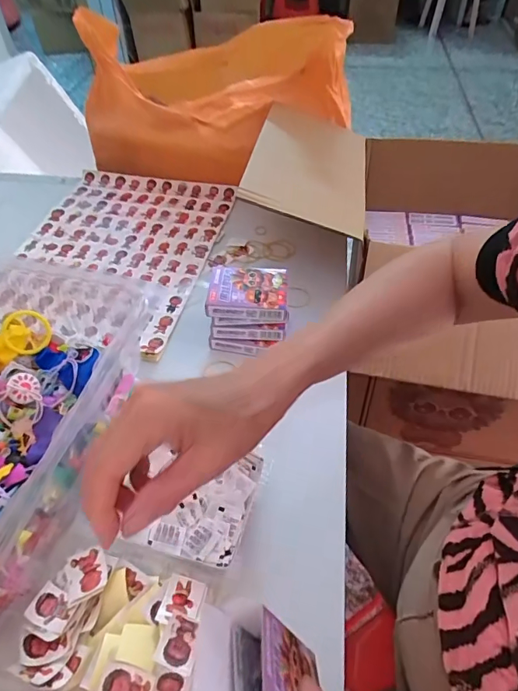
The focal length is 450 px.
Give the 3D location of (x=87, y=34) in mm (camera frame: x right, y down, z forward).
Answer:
(-271, -492, 717)

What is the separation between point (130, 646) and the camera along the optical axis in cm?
34.8

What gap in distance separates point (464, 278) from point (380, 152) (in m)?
0.632

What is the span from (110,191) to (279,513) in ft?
2.146

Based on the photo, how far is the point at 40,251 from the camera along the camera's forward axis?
2.394ft

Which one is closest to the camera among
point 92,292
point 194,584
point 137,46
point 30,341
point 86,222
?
point 194,584

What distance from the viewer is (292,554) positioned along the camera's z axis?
22.31 inches

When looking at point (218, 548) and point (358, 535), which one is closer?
point (218, 548)

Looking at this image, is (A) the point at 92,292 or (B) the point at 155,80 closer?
(A) the point at 92,292

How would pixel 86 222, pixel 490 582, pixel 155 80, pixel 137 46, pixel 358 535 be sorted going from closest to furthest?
pixel 490 582
pixel 358 535
pixel 86 222
pixel 155 80
pixel 137 46

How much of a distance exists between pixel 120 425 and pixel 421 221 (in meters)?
0.855

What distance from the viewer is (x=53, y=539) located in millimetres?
412

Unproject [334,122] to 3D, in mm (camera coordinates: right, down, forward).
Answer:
(148, -438, 891)

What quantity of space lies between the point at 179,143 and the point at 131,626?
0.711 meters

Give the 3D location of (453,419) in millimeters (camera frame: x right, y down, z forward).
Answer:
(355, 135, 826)

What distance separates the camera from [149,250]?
734mm

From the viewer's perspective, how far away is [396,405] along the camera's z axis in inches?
32.75

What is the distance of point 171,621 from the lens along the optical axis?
0.357 metres

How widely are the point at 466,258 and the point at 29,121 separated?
1.374 m

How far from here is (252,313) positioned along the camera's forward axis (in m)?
0.519

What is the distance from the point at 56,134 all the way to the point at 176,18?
1.282m

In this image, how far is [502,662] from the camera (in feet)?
0.977
